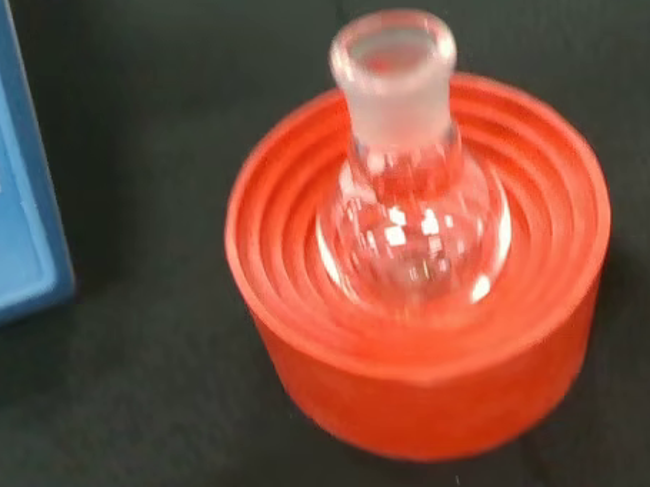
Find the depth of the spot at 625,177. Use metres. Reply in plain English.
From the lens, the spot at 625,177 is about 0.272 m away.
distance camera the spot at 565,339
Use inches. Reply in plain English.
Relative to the camera, the spot at 565,339 sits at a depth of 8.0 in.
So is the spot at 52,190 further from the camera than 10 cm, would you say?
Yes
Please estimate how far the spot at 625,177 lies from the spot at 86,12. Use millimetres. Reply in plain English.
The direct distance between the spot at 625,177 and the spot at 86,12 works out to 223 mm.
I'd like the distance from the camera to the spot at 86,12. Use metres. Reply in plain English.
The distance between the lens and the spot at 86,12 is 0.359 m.
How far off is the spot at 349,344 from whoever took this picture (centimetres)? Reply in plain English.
The camera is separated from the spot at 349,344 by 20.6 cm.
